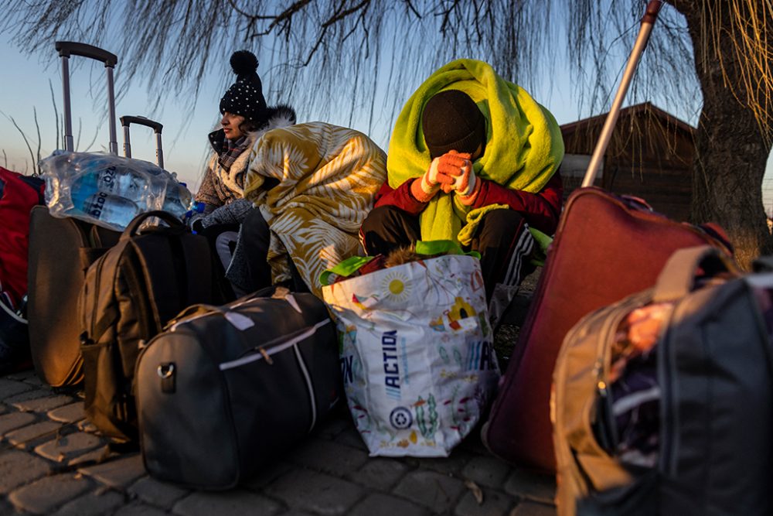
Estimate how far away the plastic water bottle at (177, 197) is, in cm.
247.9
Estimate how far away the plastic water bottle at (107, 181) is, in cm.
222.3
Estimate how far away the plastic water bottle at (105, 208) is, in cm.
213.3
